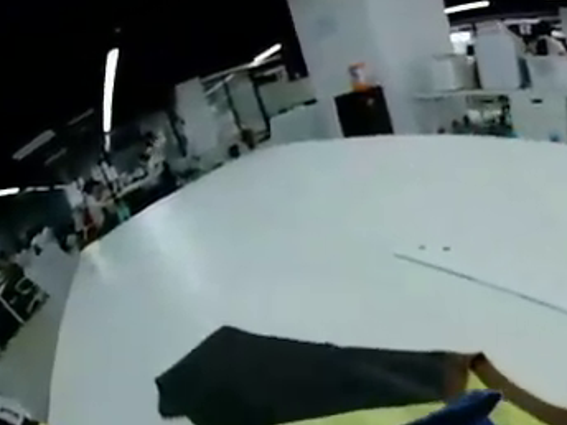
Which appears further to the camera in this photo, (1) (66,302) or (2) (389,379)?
(1) (66,302)

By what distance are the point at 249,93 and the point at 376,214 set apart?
506.9 centimetres

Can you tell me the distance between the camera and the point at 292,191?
2.850 ft

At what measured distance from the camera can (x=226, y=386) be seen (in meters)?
0.319

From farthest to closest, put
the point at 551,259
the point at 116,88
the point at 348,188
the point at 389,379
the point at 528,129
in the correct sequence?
1. the point at 116,88
2. the point at 528,129
3. the point at 348,188
4. the point at 551,259
5. the point at 389,379

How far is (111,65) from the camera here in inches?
169.48

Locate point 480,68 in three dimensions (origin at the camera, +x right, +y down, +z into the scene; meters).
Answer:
(1.223, -1.057, 1.964)

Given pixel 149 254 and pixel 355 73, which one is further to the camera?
pixel 355 73

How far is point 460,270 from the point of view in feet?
1.119

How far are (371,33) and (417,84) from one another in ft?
1.963

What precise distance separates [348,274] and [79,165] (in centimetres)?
558.0

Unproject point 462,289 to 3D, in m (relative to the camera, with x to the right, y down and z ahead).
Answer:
(0.179, 0.073, 0.312)

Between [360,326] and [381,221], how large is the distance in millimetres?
237

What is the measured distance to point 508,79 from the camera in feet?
5.969

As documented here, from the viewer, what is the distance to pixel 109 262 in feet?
3.436

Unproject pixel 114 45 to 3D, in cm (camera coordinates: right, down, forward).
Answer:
(-247.4, -245.5, 415.0)

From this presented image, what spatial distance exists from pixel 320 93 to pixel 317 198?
9.404 ft

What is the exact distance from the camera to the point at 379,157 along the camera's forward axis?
89.0cm

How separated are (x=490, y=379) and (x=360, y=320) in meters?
0.150

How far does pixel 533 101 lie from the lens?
5.420 ft

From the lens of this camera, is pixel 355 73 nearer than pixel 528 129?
No

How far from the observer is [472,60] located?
2.136 meters

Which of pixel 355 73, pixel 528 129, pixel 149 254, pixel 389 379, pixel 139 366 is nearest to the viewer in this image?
pixel 389 379
